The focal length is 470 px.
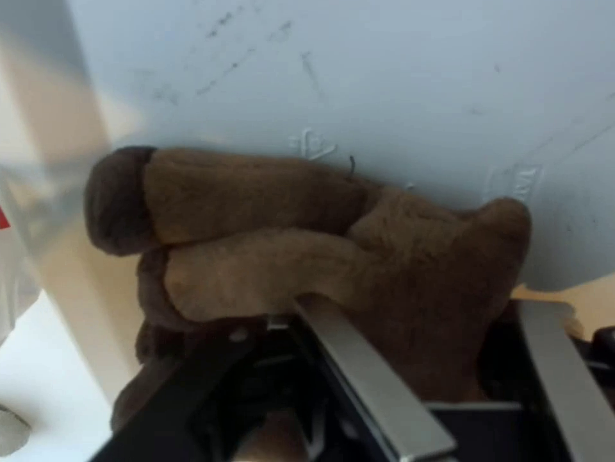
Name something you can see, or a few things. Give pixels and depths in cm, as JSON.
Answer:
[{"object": "brown plush", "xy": [360, 256], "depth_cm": 12.4}, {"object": "white box", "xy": [410, 83], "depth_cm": 12.6}]

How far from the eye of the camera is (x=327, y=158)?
0.144m

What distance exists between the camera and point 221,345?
110 millimetres

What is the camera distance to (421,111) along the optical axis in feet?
0.431

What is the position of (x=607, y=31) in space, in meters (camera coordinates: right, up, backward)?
(0.072, 0.048, -0.113)

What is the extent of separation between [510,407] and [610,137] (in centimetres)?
8.1

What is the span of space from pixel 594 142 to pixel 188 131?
0.381ft

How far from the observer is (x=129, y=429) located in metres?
0.083

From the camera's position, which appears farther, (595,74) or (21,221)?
(21,221)

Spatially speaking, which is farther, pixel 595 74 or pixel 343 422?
pixel 595 74

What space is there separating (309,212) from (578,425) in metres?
0.080

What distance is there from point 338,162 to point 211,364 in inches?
2.83

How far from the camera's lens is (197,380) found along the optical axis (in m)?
0.097

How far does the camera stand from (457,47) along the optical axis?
0.119 m

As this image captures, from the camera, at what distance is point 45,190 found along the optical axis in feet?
0.523

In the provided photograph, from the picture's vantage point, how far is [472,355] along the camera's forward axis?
12.8 centimetres

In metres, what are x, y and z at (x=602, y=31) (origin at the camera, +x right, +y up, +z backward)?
(0.071, 0.048, -0.113)

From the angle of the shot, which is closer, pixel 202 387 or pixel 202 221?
pixel 202 387
